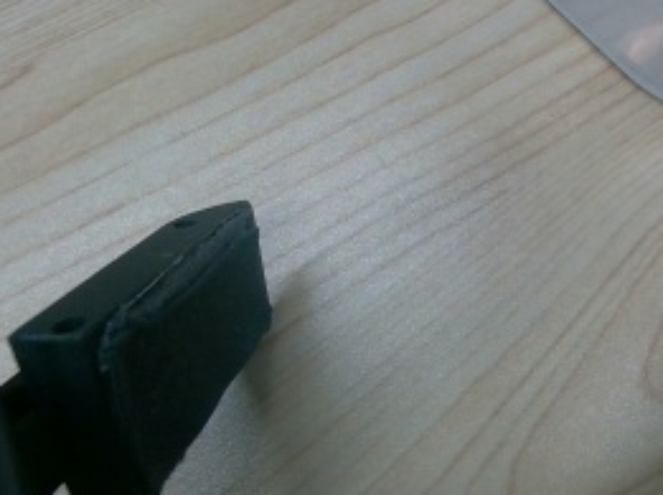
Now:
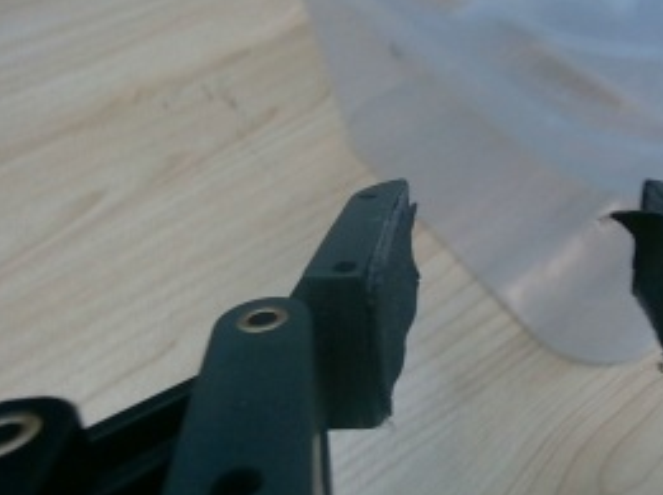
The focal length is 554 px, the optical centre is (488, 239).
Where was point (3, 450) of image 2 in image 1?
on the gripper
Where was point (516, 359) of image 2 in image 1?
[598, 108]
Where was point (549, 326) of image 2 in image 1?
[652, 60]
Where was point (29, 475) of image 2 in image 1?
on the gripper
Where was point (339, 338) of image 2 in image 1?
on the gripper
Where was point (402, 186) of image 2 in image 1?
moved
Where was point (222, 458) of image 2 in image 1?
on the gripper
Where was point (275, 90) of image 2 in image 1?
out of view
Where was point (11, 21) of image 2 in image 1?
out of view
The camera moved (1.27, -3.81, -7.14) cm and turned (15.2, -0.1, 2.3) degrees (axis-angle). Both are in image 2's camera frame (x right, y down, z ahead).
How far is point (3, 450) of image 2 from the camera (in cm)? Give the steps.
Same point in image 1: it moves with the camera, so can't triangulate
Depth by eye ~ 5.6 cm
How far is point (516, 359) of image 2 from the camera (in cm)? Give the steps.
Same point in image 1: (598, 108)
Lens distortion: small
Corrected for the turn = (598, 108) rotated by (-15.2, 0.1, -2.3) degrees = (594, 253)
Parallax in y = 253 - 359 = -106 px
Pixels from centre = 253 - 239 = 14 px
Depth = (focal length * move down - pixels from centre * move ahead) / parallax = (554 * (-3.81) - 14 * (-7.14)) / (-106) = (-2110.74 - (-99.96)) / (-106) = -2010.78 / (-106) = 19.0 cm
